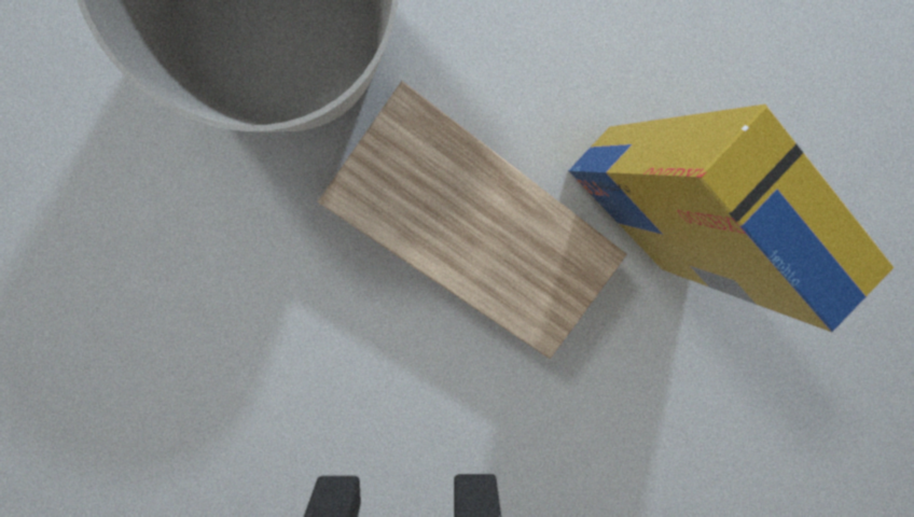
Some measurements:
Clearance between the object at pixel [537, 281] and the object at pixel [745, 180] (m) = 0.014
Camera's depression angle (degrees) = 76
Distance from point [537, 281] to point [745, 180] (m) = 0.115
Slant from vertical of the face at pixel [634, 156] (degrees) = 0
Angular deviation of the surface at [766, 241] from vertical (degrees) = 89
